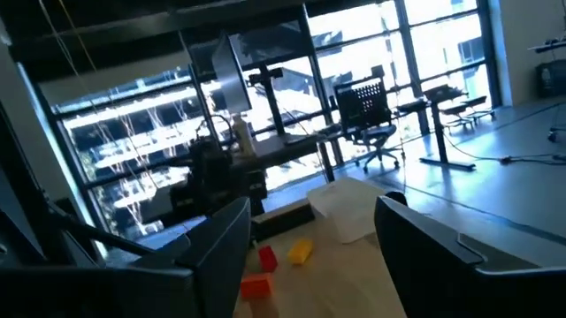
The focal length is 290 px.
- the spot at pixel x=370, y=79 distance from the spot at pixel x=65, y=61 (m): 3.3
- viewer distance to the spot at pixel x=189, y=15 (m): 3.3
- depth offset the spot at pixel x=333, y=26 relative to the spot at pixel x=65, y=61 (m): 0.6
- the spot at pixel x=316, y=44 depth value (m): 3.7
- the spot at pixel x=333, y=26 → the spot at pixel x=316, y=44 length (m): 0.3
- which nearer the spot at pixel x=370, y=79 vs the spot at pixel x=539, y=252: spot at pixel x=539, y=252
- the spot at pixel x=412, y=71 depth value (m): 4.1
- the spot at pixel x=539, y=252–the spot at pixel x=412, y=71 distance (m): 3.1
